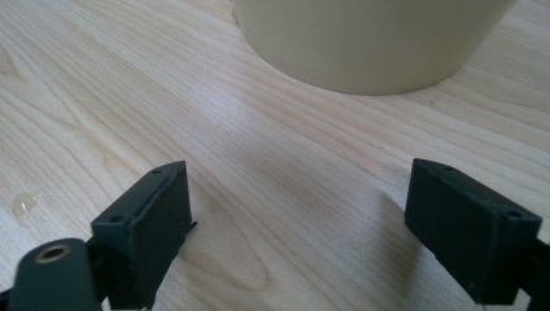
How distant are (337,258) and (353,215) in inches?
0.66

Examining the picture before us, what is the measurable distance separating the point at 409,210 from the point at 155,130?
0.104 m

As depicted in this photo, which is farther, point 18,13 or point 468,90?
point 18,13

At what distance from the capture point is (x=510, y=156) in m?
0.115

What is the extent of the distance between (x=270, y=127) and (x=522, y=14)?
16.1 cm

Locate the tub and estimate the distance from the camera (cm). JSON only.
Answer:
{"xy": [370, 39], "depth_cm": 10.5}

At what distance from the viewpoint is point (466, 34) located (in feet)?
0.361

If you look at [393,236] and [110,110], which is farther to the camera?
[110,110]

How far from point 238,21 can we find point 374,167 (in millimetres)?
109

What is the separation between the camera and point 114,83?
0.439ft

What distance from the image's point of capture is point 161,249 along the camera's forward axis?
0.069 metres

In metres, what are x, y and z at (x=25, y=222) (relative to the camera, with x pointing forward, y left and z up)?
(0.102, 0.091, -0.024)

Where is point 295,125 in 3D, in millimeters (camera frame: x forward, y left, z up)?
(123, -9, 13)

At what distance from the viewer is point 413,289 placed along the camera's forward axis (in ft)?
0.299

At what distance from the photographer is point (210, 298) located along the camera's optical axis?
3.54 inches

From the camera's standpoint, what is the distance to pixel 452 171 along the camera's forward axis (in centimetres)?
7.7

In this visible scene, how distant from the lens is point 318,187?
109 mm

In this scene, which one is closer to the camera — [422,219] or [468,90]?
[422,219]
